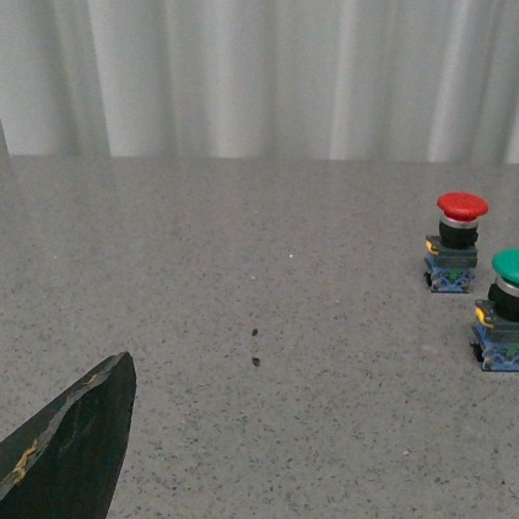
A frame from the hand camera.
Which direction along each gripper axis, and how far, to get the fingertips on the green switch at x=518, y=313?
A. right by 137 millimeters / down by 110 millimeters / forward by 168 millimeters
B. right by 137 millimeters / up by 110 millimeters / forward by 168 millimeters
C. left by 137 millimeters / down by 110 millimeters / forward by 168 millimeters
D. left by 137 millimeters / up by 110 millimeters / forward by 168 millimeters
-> A
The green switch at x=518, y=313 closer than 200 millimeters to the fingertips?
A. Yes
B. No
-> B
